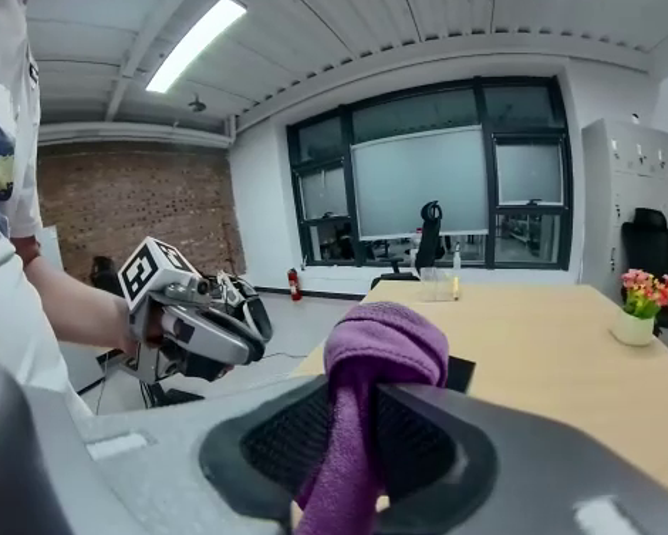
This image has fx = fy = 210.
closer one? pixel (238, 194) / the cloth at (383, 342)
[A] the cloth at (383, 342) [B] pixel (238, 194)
A
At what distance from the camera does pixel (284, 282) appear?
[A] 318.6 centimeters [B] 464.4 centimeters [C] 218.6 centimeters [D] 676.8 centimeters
A
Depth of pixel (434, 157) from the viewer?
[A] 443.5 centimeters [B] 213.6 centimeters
B
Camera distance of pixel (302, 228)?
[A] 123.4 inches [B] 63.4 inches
A
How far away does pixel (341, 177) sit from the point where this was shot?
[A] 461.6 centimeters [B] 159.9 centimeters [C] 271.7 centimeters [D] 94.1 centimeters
C
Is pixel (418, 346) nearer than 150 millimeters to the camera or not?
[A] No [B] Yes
B
